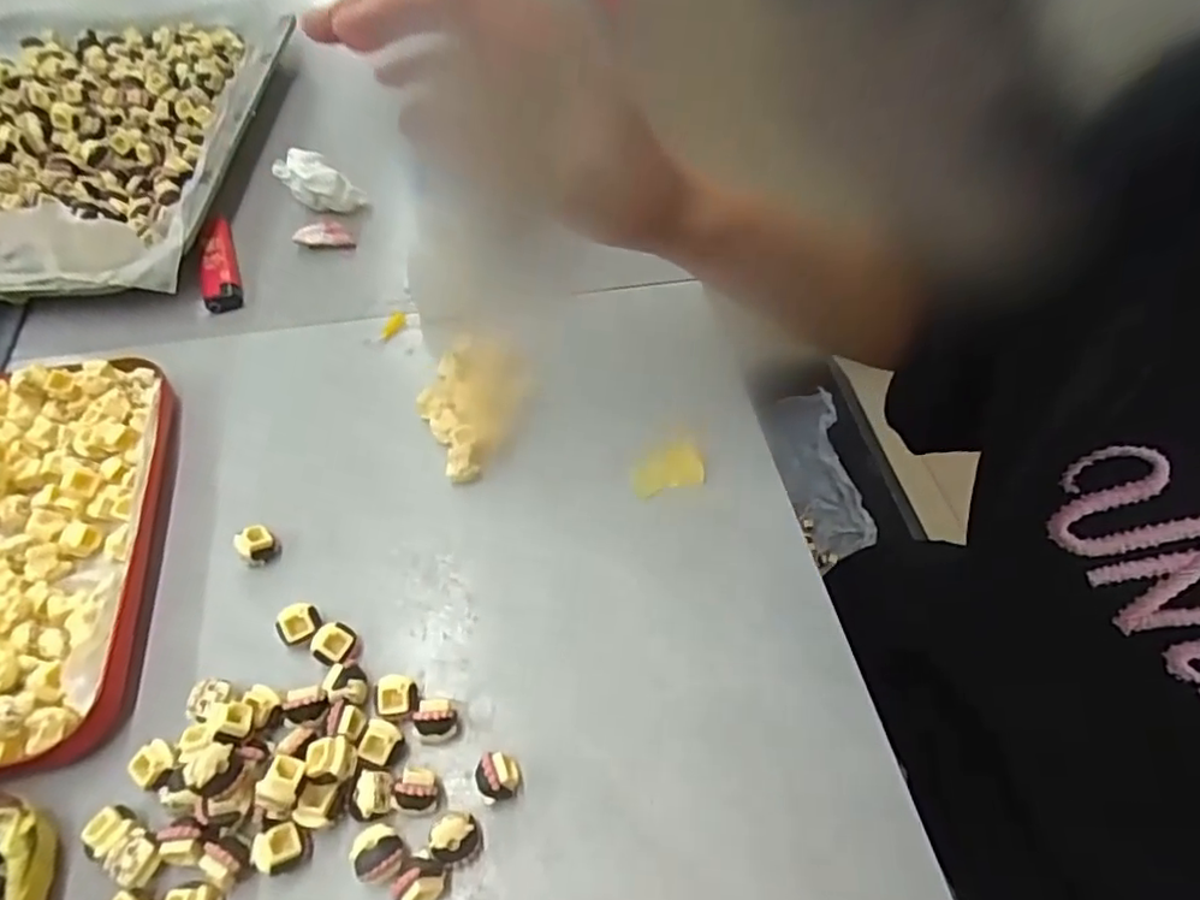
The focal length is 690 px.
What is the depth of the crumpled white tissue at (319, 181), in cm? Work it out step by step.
Edge pixels: (288, 149), (354, 213)
Actual size ~ 5.9 cm
Size in pixels = sqrt((354 - 288)**2 + (213 - 149)**2) = 92 px
Distance from the camera = focal length * actual size / size in pixels = 690 * 5.9 / 92 = 44.3 cm
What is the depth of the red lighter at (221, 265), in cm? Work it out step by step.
Edge pixels: (213, 219), (231, 311)
Actual size ~ 5.6 cm
Size in pixels = sqrt((231 - 213)**2 + (311 - 219)**2) = 94 px
Distance from the camera = focal length * actual size / size in pixels = 690 * 5.6 / 94 = 41.1 cm
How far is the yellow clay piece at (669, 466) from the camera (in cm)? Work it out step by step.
Edge pixels: (632, 477), (703, 459)
Actual size ~ 3.6 cm
Size in pixels = sqrt((703 - 632)**2 + (477 - 459)**2) = 73 px
Distance from the camera = focal length * actual size / size in pixels = 690 * 3.6 / 73 = 34.0 cm
